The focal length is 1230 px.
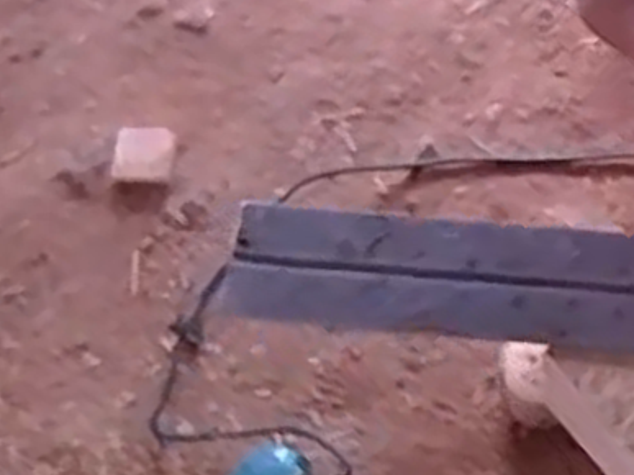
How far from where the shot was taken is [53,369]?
133.4 centimetres

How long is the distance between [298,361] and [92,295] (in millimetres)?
236

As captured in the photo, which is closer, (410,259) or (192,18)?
(410,259)

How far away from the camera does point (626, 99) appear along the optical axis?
1344 mm

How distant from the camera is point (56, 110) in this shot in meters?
1.435

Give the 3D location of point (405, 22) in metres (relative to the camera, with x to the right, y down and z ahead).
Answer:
(0.100, -0.246, 1.400)

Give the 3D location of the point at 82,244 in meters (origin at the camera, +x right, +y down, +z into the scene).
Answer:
(-0.246, 0.006, 1.373)

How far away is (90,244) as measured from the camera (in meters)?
1.374

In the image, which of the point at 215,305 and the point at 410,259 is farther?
the point at 215,305

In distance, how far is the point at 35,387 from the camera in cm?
133.1

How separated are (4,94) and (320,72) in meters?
0.360

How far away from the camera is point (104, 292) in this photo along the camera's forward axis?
1.345m

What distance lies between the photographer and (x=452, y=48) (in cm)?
138.2

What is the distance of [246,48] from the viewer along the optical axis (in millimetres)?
1420

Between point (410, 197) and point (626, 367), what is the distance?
3.598ft

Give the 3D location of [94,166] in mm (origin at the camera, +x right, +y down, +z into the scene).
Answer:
(-240, -79, 1397)

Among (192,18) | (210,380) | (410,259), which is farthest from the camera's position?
(192,18)

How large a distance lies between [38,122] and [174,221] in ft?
0.650

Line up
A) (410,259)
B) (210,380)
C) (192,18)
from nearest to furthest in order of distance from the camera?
(410,259), (210,380), (192,18)

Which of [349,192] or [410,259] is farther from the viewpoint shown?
[349,192]

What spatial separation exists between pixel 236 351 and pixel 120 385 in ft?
0.396

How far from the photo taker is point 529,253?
241 mm

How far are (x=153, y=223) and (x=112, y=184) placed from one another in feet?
0.211
